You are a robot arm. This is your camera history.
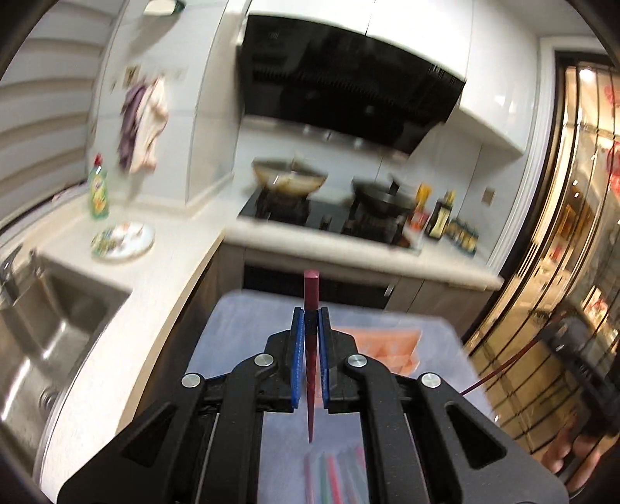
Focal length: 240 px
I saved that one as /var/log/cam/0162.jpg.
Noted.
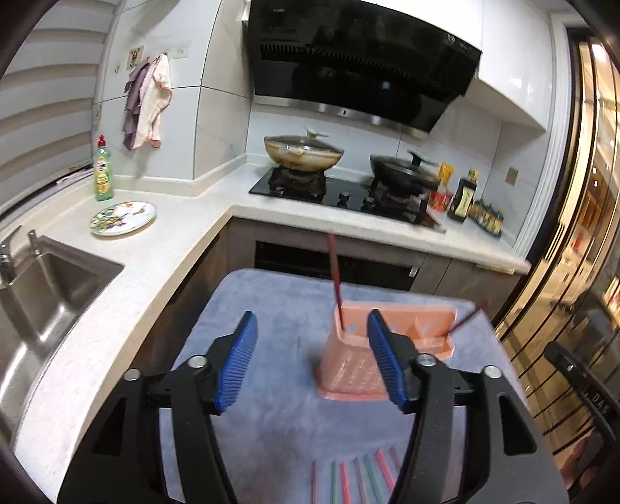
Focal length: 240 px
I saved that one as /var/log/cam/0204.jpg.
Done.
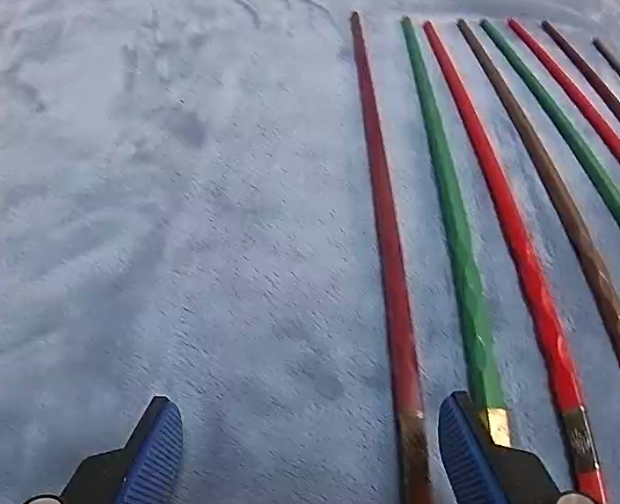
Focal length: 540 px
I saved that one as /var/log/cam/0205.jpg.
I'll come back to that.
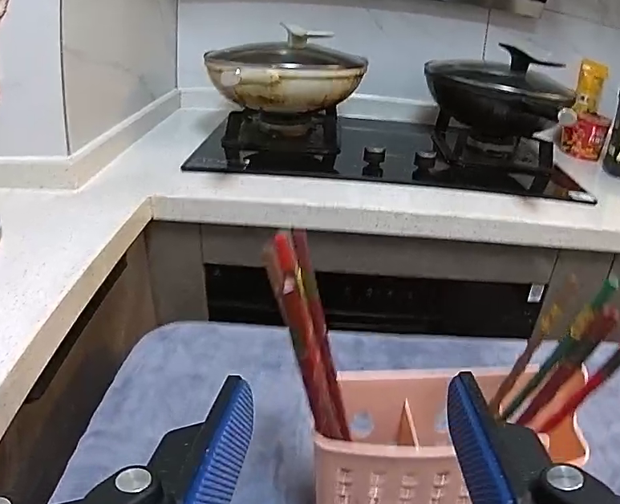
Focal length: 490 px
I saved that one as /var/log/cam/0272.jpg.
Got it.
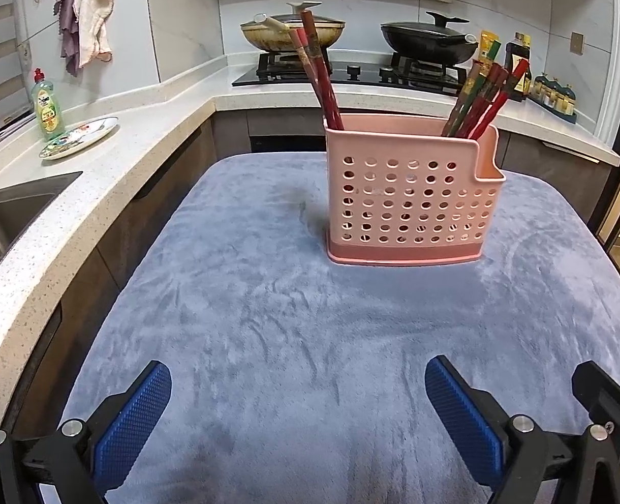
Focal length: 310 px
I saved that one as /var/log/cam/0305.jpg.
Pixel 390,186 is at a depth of 275 millimeters.
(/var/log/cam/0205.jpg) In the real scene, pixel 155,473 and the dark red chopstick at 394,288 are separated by 95 millimeters, point to point.
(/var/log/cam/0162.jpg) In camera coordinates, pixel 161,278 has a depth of 471 millimeters.
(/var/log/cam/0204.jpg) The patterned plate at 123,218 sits 488 millimeters from the camera.
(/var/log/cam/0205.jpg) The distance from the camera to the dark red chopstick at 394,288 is 168 millimeters.
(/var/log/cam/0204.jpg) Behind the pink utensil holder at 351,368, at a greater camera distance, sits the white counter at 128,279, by 68 millimeters.
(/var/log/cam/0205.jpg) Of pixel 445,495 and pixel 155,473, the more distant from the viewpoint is pixel 445,495.
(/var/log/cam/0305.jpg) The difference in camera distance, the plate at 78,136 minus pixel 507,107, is -221 millimeters.
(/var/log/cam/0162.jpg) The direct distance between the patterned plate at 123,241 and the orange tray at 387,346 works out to 713 millimeters.
